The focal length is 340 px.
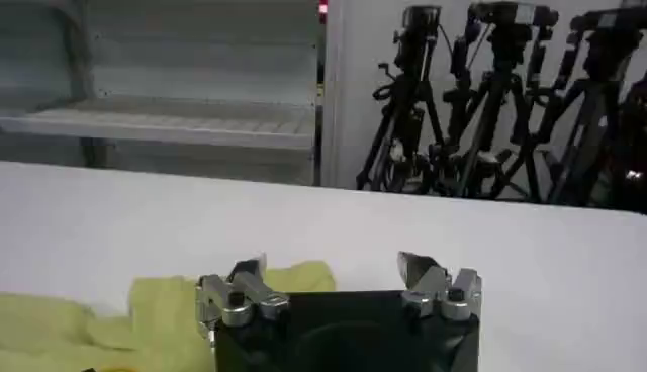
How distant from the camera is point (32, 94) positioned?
3.499ft

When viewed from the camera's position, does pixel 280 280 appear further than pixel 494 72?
No

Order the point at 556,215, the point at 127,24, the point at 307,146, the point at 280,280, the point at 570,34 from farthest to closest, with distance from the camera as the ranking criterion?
the point at 127,24 → the point at 570,34 → the point at 307,146 → the point at 556,215 → the point at 280,280

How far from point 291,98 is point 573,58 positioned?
93.3 centimetres

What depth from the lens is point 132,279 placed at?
0.883 ft

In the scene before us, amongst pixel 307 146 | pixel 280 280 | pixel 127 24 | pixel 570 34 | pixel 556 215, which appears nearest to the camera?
pixel 280 280

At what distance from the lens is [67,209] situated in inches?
14.50

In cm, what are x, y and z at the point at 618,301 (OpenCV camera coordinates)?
(23.6, 8.9, 26.9)

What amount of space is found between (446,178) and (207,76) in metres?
0.90

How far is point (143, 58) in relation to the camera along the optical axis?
119.7 centimetres

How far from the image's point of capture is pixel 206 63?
119.0 centimetres

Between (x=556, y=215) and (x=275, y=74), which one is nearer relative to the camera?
(x=556, y=215)

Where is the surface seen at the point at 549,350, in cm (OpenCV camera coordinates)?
(14.9, 10.6, 22.2)

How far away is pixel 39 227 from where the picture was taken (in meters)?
0.33

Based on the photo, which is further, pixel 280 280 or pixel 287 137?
pixel 287 137

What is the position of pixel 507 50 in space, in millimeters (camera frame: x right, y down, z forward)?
(496, -391, 912)

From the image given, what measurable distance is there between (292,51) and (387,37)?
360mm

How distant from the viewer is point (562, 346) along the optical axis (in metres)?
0.23

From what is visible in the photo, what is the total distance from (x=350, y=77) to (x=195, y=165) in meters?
0.69

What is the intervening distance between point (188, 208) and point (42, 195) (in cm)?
18.3

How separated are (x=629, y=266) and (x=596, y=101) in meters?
0.83

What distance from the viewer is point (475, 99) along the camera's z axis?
96.8 cm

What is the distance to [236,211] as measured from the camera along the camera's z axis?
1.244 feet
